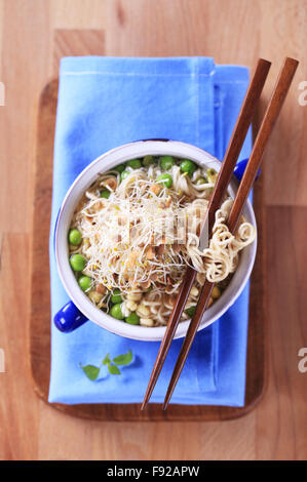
For my lab report, what is the width of the white ceramic bowl seen at column 73, row 202? A rough figure will do.
around 13 cm
Tell me if the blue cloth napkin seen at column 105, row 127 would slide into a 6 cm opening without touching the sides.
no
Depth to the pair of chopsticks seen at column 218, row 202, please. A rough figure will do.
around 42 cm
